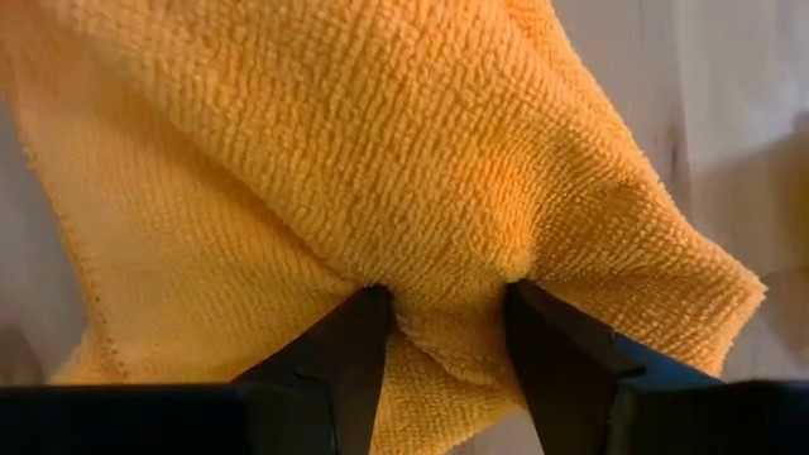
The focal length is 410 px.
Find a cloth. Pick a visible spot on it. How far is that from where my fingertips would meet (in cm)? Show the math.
Where the fingertips would meet: at (451, 298), depth: about 10.9 cm
Cloth: at (441, 303), depth: about 9.9 cm
Ahead = object depth - fingertip depth = 9.9 - 10.9 = -1.0 cm
Right of the fingertips: about -0.3 cm
Down from the fingertips: about 0.0 cm
Straight-line distance = sqrt(ahead^2 + right^2 + down^2) = sqrt((-1.0)^2 + (-0.3)^2 + 0.0^2) = 1.0 cm
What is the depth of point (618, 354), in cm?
6.7
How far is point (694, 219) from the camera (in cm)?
10.8
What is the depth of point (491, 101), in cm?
8.3
